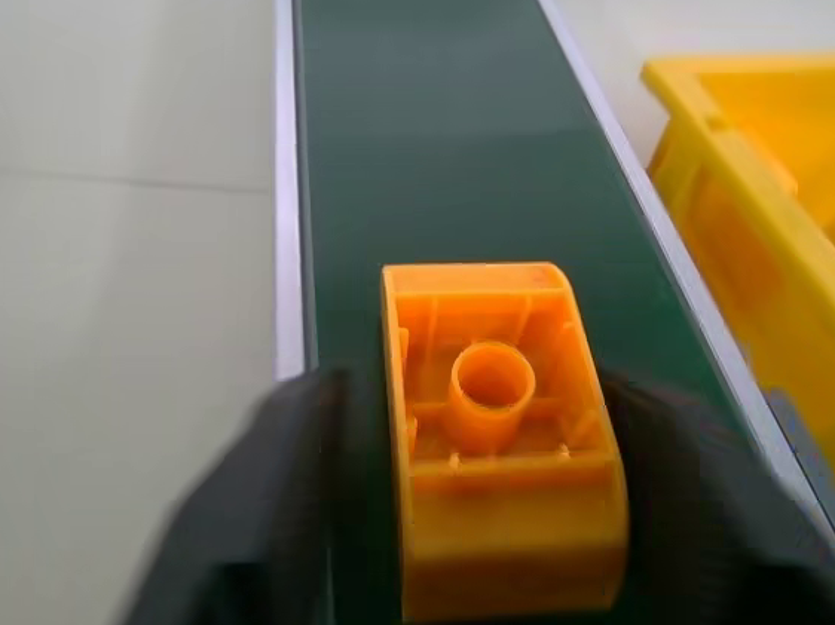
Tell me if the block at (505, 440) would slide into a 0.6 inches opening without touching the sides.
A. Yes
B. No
B. No
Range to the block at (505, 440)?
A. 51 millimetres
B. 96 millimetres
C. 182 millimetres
B. 96 millimetres
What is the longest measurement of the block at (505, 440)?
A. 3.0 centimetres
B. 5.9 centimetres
B. 5.9 centimetres
